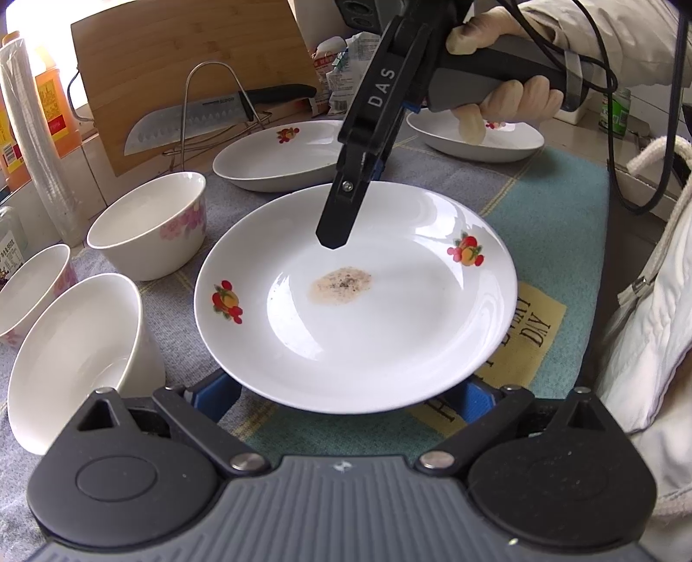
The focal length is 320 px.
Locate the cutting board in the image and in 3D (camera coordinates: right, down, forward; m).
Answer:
(172, 51), at (-0.230, -0.325, 0.300)

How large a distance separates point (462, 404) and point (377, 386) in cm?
4.1

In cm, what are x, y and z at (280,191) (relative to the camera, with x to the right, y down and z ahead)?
(-6.0, -9.6, 29.9)

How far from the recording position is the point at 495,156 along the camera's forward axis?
0.305 meters

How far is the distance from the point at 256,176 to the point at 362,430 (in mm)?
300

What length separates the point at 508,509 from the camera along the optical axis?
4.2 centimetres

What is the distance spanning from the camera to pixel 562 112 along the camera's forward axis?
48.9cm

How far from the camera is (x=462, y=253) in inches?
7.35

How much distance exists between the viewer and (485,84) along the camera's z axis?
0.155m

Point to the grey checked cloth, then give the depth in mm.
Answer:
(558, 207), 259 mm

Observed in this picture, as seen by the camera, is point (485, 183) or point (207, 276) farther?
point (485, 183)

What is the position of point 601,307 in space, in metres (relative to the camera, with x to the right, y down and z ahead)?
(0.181, 0.012, 0.171)

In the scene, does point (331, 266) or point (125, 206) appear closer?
point (331, 266)

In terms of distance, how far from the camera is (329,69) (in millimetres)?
515

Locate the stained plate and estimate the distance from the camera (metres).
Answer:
(367, 328), 0.171 metres

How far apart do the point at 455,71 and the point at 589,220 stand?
20.5 cm

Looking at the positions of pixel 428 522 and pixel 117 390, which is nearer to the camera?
pixel 428 522

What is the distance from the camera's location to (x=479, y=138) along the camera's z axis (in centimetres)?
17.5

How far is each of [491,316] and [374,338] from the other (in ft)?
0.198

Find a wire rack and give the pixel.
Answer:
(183, 128)

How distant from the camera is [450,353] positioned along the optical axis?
0.480ft
